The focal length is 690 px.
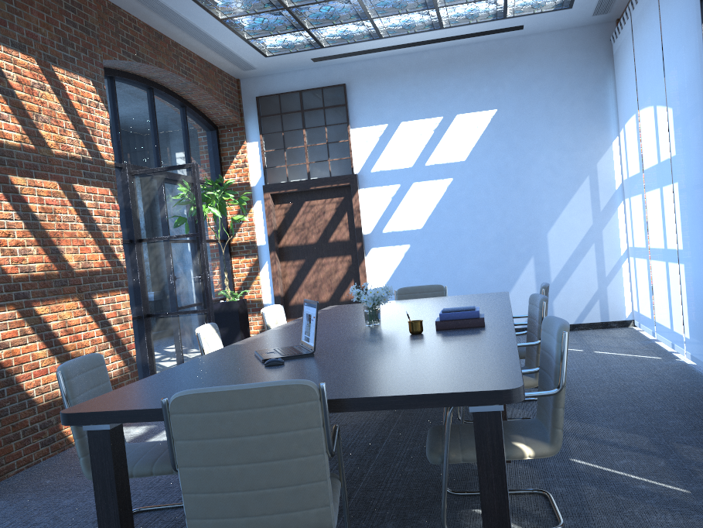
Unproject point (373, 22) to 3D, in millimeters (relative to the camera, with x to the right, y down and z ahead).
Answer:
(265, -2841, 8148)

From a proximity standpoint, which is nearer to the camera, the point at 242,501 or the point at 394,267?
the point at 242,501

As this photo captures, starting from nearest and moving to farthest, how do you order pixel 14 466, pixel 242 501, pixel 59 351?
pixel 242 501, pixel 14 466, pixel 59 351

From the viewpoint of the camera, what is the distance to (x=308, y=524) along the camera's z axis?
92.0 inches

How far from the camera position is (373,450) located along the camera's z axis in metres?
4.56

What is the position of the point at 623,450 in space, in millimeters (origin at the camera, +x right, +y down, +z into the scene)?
(1621, 1112, 4023)

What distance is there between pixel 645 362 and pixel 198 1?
5708 millimetres

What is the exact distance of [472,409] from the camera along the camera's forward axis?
2412 mm

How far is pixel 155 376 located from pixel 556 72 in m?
7.50

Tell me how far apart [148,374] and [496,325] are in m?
4.72

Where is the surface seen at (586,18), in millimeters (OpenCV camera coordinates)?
(2988, -3107, 8754)

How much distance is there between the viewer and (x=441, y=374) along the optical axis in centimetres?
271

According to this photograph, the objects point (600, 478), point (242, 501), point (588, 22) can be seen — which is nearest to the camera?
point (242, 501)

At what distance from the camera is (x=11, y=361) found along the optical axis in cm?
493

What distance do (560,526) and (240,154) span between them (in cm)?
798

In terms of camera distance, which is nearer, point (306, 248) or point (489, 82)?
point (489, 82)

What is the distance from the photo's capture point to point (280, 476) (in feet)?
7.55

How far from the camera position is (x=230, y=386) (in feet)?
7.44

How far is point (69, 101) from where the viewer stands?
5934 millimetres

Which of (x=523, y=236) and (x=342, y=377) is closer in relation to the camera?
(x=342, y=377)

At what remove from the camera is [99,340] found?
6.00m

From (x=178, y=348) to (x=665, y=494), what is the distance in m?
5.51

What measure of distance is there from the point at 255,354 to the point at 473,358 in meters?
1.32
